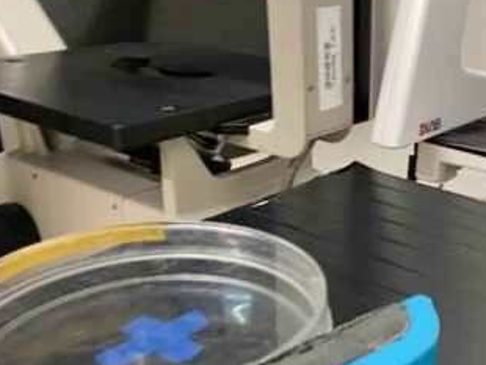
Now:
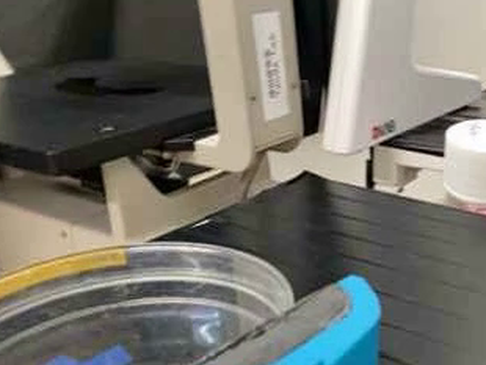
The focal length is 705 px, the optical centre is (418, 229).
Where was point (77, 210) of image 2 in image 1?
[127, 185]
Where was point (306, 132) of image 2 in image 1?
[354, 124]
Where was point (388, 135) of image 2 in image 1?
[432, 132]
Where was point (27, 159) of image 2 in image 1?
[93, 131]
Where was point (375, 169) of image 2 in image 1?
[418, 165]
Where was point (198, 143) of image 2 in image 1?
[252, 128]
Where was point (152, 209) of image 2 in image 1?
[203, 188]
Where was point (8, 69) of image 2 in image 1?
[61, 45]
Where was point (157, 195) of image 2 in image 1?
[208, 175]
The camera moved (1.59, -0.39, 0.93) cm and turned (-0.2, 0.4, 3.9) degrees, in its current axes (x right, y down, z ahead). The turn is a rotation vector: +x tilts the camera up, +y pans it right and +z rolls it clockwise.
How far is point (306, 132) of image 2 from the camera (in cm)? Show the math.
In image 1: (354, 124)
Lens distortion: small
Without the rotation = (354, 124) rotated by (0.2, -0.4, -3.9) degrees = (342, 126)
Disparity in x = 342 - 306 = 36 px
Pixels from centre = 342 - 418 = -76 px
Depth = (focal length * move right - pixels from centre * move ahead) / disparity = (705 * 1.59 - (-76) * 0.93) / 36 = (1120.95 - (-70.68)) / 36 = 1191.63 / 36 = 33.1 cm
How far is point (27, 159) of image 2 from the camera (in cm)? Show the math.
In image 1: (93, 131)
Lens distortion: small
Without the rotation = (93, 131) rotated by (0.2, -0.4, -3.9) degrees = (81, 151)
Disparity in x = 81 - 27 = 54 px
Pixels from centre = 81 - 418 = -337 px
Depth = (focal length * move right - pixels from centre * move ahead) / disparity = (705 * 1.59 - (-337) * 0.93) / 54 = (1120.95 - (-313.41)) / 54 = 1434.36 / 54 = 26.6 cm
